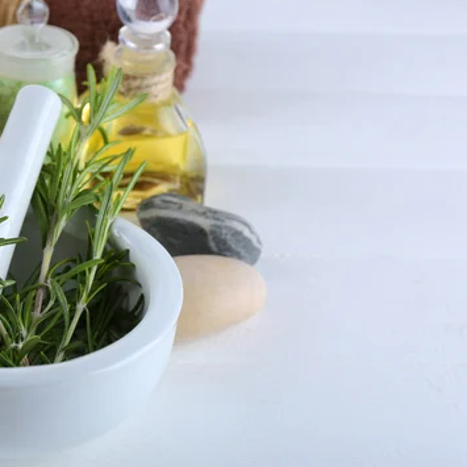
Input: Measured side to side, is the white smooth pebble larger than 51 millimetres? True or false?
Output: False.
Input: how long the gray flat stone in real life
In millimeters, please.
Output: 54 millimetres.
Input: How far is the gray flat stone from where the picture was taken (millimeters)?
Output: 618 millimetres.
